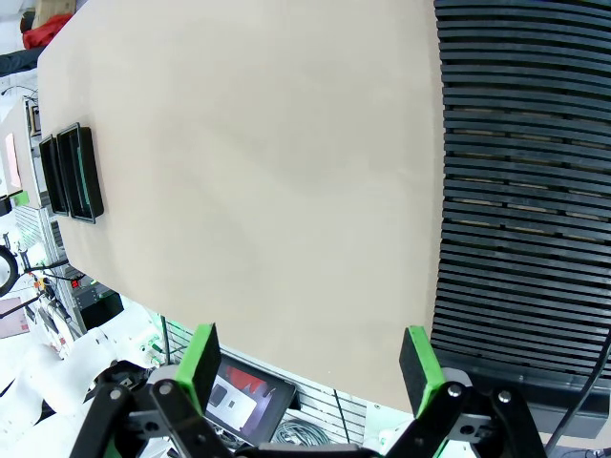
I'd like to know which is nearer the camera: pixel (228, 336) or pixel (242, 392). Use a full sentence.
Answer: The nearer to the camera, of pixel (228, 336) and pixel (242, 392), is pixel (228, 336).
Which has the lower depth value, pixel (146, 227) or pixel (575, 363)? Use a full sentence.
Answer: Pixel (146, 227) and pixel (575, 363) differ in depth, and the closer of them is pixel (575, 363).
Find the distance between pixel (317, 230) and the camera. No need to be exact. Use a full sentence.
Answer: Pixel (317, 230) lies at roughly 32cm from the camera.
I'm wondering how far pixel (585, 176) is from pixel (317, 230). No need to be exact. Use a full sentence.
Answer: A straight line from pixel (317, 230) to pixel (585, 176) would be 23cm long.
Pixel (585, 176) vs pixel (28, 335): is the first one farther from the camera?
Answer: No.
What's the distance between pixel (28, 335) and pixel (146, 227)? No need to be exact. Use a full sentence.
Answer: The actual distance between pixel (28, 335) and pixel (146, 227) is close to 299cm.
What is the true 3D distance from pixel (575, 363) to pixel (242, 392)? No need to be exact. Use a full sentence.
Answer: distance from pixel (575, 363) to pixel (242, 392) is roughly 63cm
